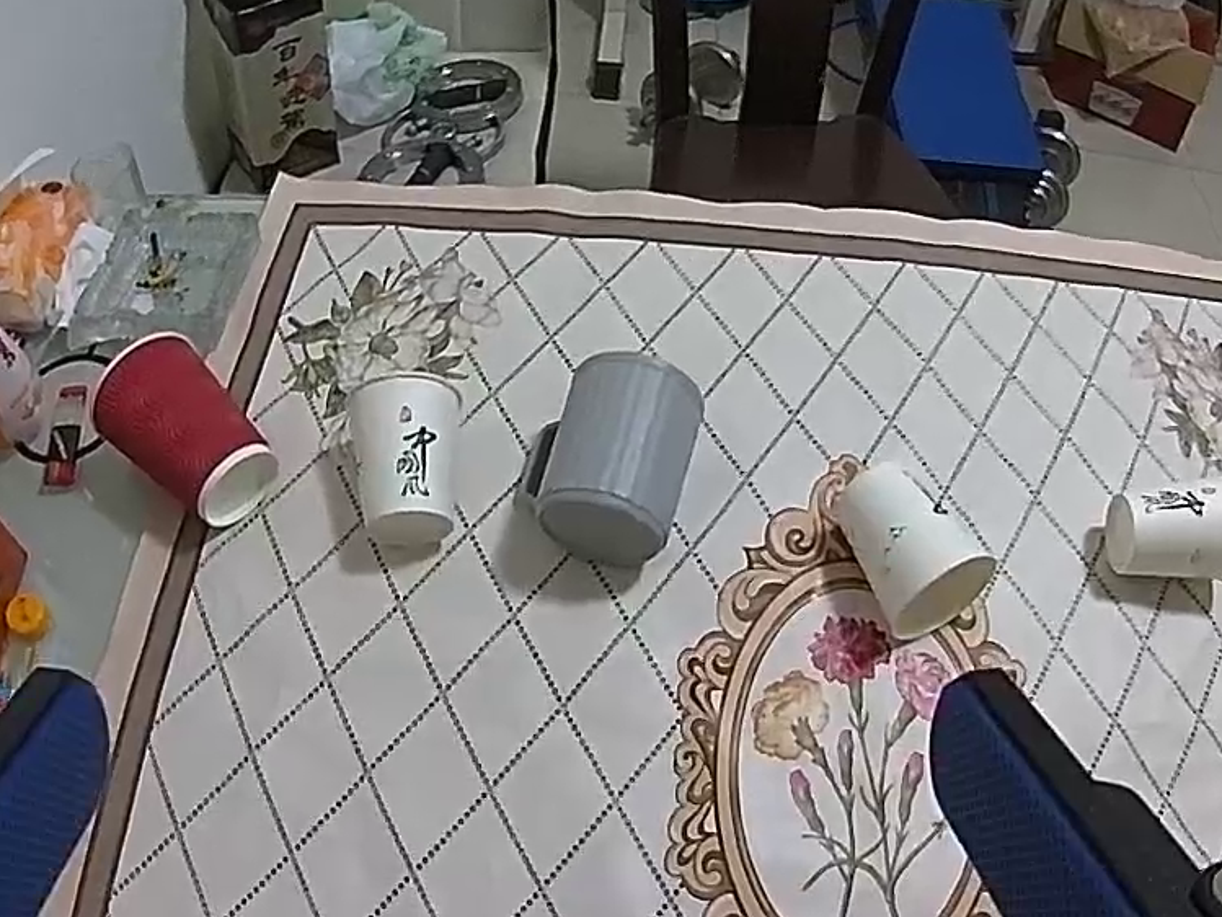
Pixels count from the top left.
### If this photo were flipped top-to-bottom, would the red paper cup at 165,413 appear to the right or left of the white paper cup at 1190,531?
left

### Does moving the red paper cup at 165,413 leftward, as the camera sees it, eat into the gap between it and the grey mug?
no

